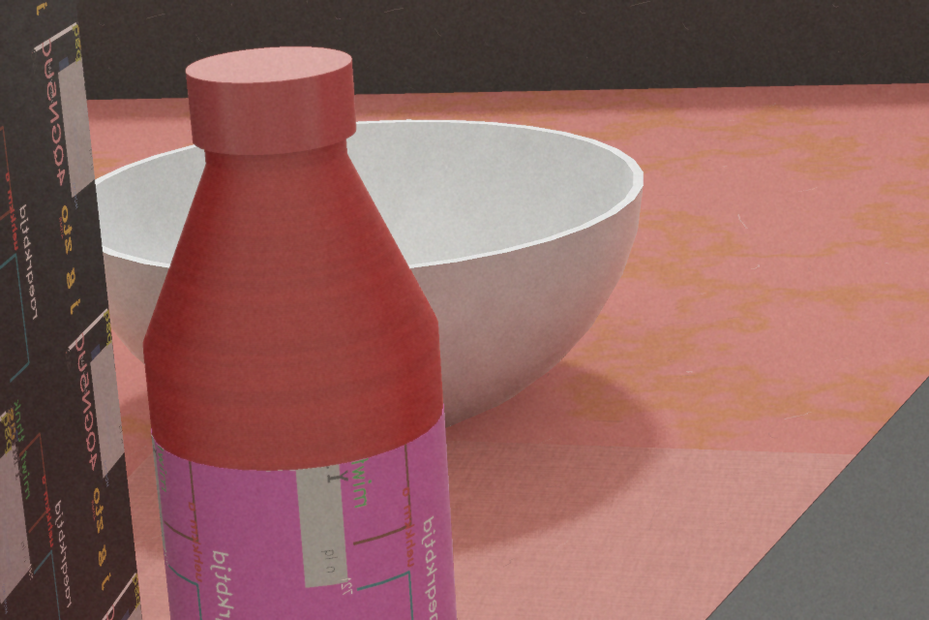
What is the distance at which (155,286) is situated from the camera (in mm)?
649

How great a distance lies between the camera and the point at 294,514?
0.41 m

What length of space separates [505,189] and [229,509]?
0.38 m

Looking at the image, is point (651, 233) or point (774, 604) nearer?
point (774, 604)

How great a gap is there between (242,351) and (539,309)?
0.26 m

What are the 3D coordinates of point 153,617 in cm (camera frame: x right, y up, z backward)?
(-8.0, -7.9, -58.8)

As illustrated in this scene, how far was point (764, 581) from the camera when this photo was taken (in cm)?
56.1

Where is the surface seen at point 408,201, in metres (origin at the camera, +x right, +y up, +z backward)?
(-0.019, 0.038, -0.796)

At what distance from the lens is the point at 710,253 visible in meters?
0.87

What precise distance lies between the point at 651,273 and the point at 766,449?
180mm

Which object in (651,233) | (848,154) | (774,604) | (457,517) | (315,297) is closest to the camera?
(315,297)

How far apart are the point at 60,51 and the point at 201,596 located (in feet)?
0.49

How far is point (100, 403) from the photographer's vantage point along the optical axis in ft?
1.78

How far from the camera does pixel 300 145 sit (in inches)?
15.98

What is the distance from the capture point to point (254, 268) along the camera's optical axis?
40.7 cm

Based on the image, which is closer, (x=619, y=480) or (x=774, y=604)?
(x=774, y=604)

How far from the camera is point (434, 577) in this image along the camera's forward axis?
43.3cm

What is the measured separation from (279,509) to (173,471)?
2.3cm

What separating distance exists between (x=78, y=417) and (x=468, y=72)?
0.65 m

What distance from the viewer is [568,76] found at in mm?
1143

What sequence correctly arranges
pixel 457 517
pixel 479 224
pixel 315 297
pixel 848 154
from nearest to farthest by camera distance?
1. pixel 315 297
2. pixel 457 517
3. pixel 479 224
4. pixel 848 154

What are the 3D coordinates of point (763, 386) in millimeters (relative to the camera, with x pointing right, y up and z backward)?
(95, -24, -730)
